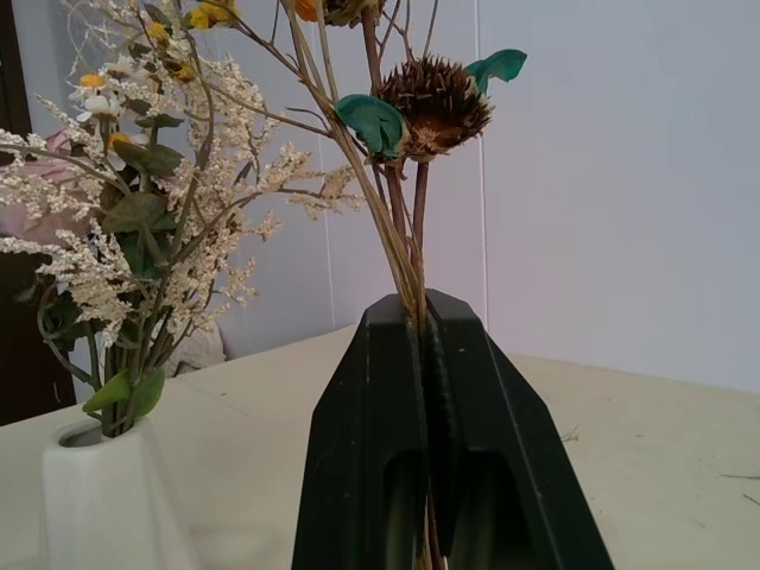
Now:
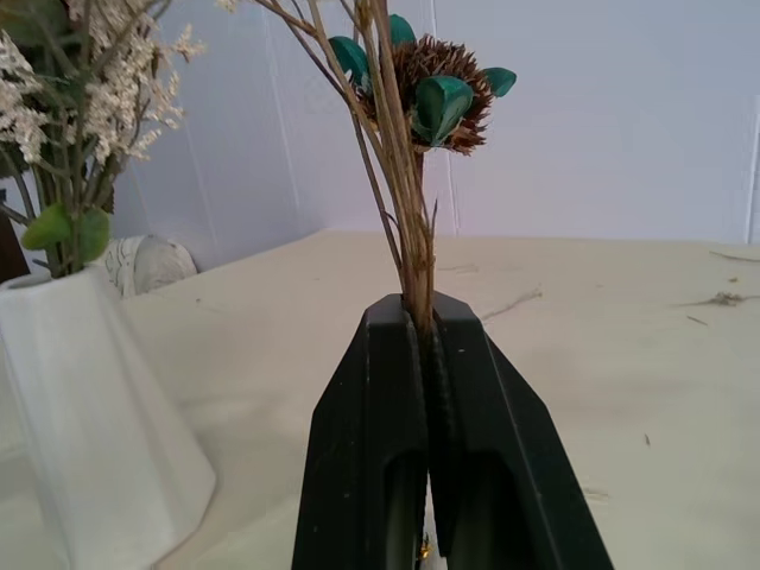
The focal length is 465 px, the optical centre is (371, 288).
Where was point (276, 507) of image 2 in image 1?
out of view
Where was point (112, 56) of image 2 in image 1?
[198, 243]
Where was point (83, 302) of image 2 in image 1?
[129, 463]
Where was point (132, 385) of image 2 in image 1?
[160, 548]
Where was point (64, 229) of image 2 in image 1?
[124, 393]
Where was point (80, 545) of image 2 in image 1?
out of view
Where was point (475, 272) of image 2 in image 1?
hidden
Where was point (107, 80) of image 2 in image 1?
[189, 261]
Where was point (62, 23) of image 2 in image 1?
[160, 213]
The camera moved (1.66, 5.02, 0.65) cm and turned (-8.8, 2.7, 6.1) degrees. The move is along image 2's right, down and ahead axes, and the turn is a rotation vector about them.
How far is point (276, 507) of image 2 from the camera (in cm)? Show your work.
In image 1: out of view, so can't triangulate
Depth ≈ 24.4 cm
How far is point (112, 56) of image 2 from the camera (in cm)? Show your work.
In image 1: (198, 243)
Lens distortion: small
Without the rotation = (198, 243) rotated by (8.8, -2.7, -6.1) degrees = (160, 189)
Shift in y = 189 − 56 = 133 px
Pixels from centre = 189 − 288 = -99 px
Depth = (focal length × move down − pixels from centre × move ahead) ÷ shift = (465 × 5.02 − (-99) × 0.65) ÷ 133 = (2334.3 − (-64.35)) ÷ 133 = 2398.65 ÷ 133 = 18.0 cm
